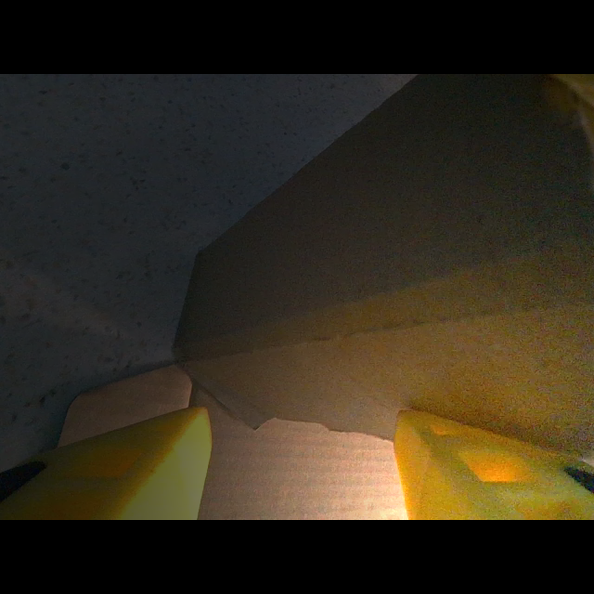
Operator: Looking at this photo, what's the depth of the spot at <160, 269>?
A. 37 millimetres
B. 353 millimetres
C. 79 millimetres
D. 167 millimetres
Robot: D
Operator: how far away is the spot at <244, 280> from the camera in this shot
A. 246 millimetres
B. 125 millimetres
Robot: B
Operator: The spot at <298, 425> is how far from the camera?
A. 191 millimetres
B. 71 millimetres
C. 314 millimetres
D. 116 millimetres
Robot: A
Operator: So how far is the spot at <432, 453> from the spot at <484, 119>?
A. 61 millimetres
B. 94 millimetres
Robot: A
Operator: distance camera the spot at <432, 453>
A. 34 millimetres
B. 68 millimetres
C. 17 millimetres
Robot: B
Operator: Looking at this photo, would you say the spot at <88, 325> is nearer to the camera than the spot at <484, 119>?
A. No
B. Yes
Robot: A
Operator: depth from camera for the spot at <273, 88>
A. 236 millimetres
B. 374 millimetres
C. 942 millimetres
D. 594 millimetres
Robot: A
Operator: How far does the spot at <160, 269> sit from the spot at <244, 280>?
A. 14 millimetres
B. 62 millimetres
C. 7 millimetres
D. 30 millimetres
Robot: B
